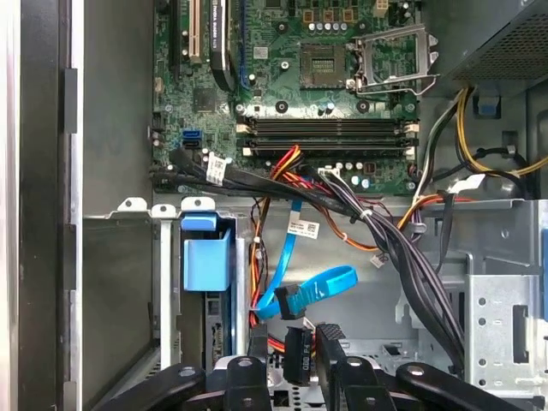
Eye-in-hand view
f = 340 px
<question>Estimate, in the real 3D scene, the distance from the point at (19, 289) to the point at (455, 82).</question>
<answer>About 33.8 centimetres.</answer>
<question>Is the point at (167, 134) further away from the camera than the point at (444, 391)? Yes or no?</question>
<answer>Yes.</answer>
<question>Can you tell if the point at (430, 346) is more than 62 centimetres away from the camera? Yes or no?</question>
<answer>No.</answer>
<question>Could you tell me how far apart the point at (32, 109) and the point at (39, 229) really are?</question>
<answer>About 5.7 centimetres.</answer>
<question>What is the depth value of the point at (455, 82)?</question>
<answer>About 28.8 centimetres.</answer>
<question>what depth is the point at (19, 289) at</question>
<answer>About 15.8 centimetres.</answer>
